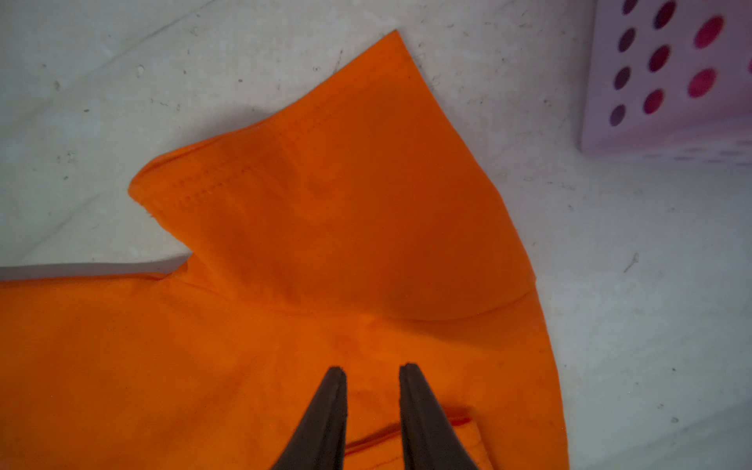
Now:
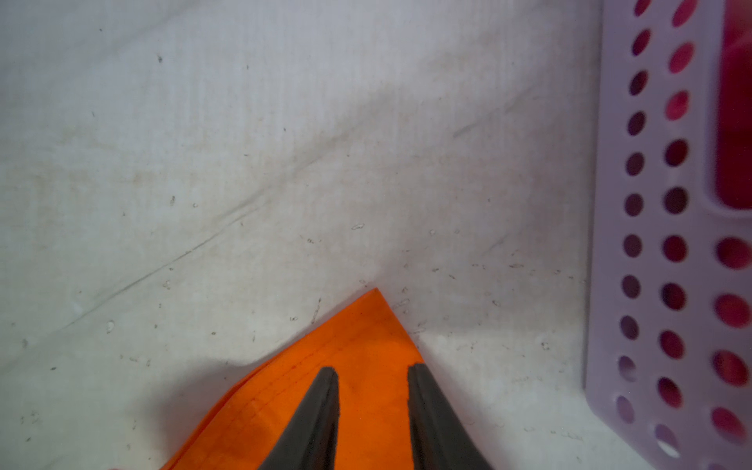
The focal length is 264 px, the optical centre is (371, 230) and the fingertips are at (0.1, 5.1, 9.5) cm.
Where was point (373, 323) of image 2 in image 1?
[392, 72]
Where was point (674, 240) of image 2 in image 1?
out of view
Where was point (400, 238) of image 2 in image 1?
out of view
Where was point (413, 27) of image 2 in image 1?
out of view
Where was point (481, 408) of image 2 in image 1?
[487, 158]
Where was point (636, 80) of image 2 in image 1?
out of view
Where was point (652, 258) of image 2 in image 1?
out of view
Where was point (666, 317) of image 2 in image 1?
out of view
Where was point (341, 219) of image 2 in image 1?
out of view
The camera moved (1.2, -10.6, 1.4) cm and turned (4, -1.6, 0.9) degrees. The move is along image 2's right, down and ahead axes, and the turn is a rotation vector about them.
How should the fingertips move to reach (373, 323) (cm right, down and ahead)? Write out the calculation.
In image 1: (392, 72)
Lens distortion: small
Corrected for the turn = (392, 72) rotated by (-4, 1.6, -0.9) degrees = (396, 95)
Shift in y = 95 - 323 = -228 px
Pixels from centre = 95 - 230 = -135 px
Depth = (focal length · move down - pixels from centre · move ahead) / shift = (264 · (-10.6) - (-135) · 1.4) / (-228) = (-2798.4 - (-189)) / (-228) = -2609.4 / (-228) = 11.4 cm
Right of the camera ≈ 0.1 cm
Down from the camera ≈ 3.7 cm
From the fingertips = (right, down, depth) - fingertips = (0.1, 3.7, 11.4) - (0.1, 5.1, 9.5) = (0.0, -1.4, 1.9) cm
Between the fingers? no
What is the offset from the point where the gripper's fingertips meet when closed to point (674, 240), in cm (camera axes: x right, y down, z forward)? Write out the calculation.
In image 1: out of view, so can't triangulate
Depth ≈ 9.1 cm
Right of the camera = (x - centre x) · depth / focal length = (674 - 371) · 9.1 / 264 = 10.4 cm
Down from the camera = (y - centre y) · depth / focal length = (240 - 230) · 9.1 / 264 = 0.3 cm
From the fingertips = (right, down, depth) - fingertips = (10.4, 0.3, 9.1) - (0.1, 5.1, 9.5) = (10.3, -4.8, -0.4) cm
Between the fingers? no
